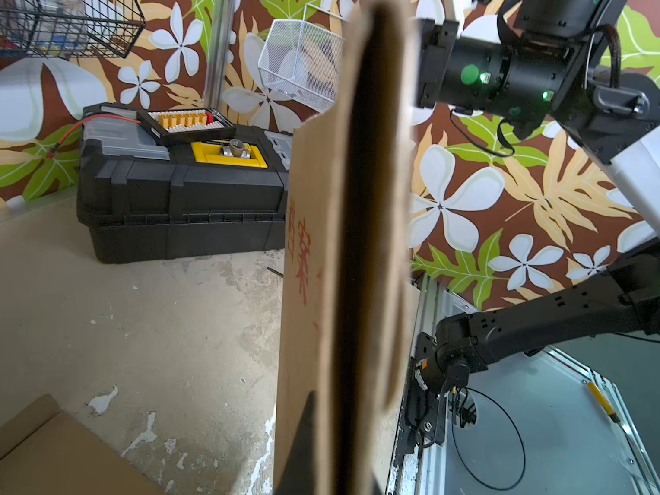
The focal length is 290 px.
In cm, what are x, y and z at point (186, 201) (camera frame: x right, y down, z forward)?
(-22.6, -6.8, 45.5)

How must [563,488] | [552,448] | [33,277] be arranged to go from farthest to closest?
[552,448] → [563,488] → [33,277]

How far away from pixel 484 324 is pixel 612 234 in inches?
14.86

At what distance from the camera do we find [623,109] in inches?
9.56

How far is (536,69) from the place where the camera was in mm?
256

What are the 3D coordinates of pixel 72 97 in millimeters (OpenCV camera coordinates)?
(-450, -246, 503)

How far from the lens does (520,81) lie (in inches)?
10.26

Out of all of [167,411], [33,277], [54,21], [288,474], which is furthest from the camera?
[33,277]

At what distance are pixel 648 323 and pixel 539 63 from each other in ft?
1.049

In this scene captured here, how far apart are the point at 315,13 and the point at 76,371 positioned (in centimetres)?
72.6

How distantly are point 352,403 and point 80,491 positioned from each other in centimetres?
39.6

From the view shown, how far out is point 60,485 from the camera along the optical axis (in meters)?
0.297

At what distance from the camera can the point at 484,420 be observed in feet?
1.838

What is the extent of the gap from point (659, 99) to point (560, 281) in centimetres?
53.5

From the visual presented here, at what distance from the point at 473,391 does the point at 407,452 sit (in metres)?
0.218

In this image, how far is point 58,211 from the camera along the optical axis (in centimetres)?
51.0

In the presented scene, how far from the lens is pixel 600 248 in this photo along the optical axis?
2.002ft

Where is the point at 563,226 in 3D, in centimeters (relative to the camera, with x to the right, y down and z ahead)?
(49.8, -4.3, 61.8)

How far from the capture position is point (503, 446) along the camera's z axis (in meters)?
0.536

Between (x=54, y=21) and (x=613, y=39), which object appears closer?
(x=613, y=39)

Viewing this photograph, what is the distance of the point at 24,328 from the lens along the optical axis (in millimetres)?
378

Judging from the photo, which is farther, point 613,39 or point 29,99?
point 29,99

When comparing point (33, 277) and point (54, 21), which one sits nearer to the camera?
point (54, 21)
